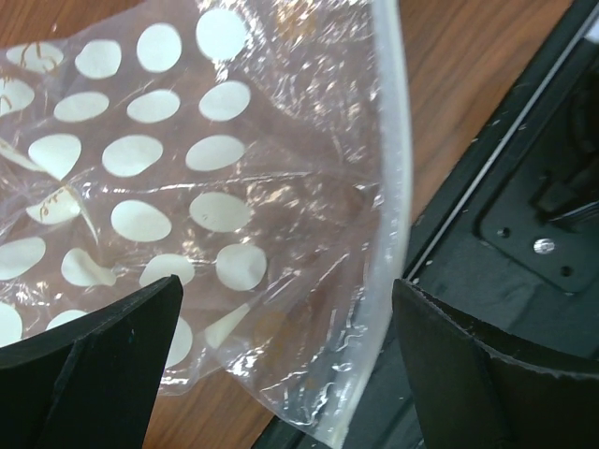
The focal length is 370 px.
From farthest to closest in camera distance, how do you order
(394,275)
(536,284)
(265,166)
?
(536,284)
(265,166)
(394,275)

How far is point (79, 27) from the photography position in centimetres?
25.7

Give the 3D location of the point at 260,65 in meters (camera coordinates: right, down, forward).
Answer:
(-0.026, -0.093, 0.209)

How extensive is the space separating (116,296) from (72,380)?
0.12 meters

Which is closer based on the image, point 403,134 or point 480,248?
point 403,134

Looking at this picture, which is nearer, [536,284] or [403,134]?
[403,134]

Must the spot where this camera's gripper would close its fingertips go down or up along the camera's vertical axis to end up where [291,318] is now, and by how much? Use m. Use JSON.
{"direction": "down", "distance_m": 0.026}

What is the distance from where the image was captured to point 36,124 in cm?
20.0

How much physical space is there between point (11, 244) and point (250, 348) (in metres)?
0.14

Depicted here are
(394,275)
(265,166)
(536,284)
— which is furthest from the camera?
(536,284)

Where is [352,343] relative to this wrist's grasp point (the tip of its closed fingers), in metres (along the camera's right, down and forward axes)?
(0.031, 0.033, 0.031)

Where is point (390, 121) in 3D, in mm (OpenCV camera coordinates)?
(40, -51, 173)

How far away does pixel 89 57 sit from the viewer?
229mm

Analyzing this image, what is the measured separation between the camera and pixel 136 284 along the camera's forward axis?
198mm

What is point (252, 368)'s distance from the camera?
0.19m

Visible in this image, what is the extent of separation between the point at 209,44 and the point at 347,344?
0.608 feet

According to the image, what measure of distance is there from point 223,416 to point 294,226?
0.15 meters

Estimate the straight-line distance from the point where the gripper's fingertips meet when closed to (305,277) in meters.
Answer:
0.06

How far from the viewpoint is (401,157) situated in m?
0.17

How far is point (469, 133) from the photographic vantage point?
224 millimetres

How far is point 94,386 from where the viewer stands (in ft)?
0.28

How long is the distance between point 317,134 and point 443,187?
0.09 m

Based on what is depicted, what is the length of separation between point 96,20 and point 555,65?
30.3 cm

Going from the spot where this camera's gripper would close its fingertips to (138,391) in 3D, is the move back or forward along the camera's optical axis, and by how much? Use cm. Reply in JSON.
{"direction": "back", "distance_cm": 3.8}

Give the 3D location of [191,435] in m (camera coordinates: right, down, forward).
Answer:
(-0.081, 0.148, 0.257)

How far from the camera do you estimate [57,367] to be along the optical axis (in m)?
0.07

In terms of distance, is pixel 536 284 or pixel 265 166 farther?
pixel 536 284
